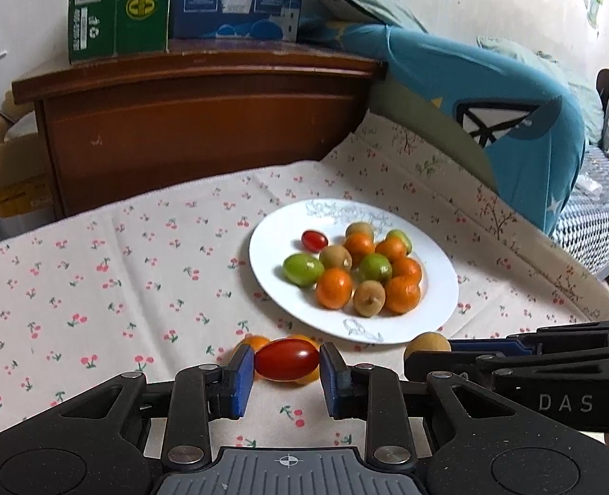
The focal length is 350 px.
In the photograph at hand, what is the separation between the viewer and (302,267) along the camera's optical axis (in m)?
0.292

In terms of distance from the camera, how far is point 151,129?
15.08 inches

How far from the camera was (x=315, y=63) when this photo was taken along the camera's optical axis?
1.352ft

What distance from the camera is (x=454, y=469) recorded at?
0.050 meters

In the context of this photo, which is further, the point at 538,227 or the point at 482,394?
the point at 538,227

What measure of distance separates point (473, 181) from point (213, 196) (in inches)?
12.03

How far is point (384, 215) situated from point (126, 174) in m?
0.324

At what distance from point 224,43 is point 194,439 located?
0.538m

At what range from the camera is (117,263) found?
0.293 meters

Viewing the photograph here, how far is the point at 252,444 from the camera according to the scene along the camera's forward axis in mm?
189

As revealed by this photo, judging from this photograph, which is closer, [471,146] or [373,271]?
[373,271]

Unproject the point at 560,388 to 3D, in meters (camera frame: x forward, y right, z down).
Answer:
(0.087, 0.085, 0.044)

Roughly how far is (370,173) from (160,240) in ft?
0.965

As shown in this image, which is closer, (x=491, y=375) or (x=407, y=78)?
(x=491, y=375)

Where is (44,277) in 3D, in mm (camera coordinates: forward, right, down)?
(263, -242, 24)

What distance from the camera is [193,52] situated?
0.337 metres

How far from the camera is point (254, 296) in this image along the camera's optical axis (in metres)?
0.291
